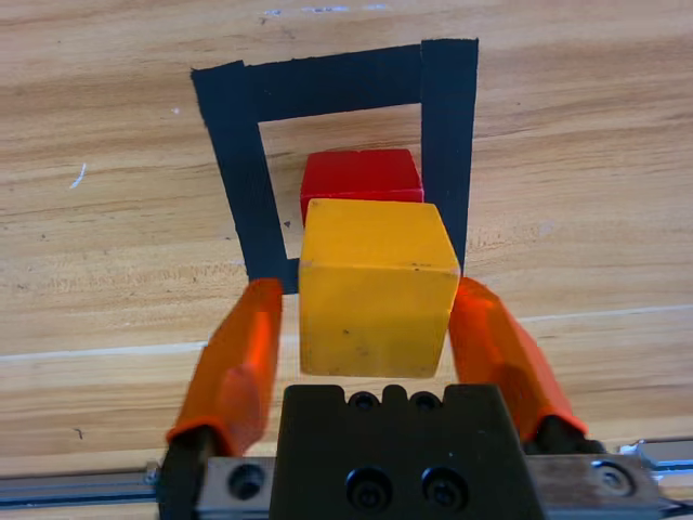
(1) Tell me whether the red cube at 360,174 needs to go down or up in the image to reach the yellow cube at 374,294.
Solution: Down.
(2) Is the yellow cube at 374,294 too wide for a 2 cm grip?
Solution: Yes.
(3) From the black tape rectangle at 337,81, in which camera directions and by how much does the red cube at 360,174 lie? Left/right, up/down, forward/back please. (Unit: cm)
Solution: Right 0.8 cm; down 3.5 cm; back 0.5 cm.
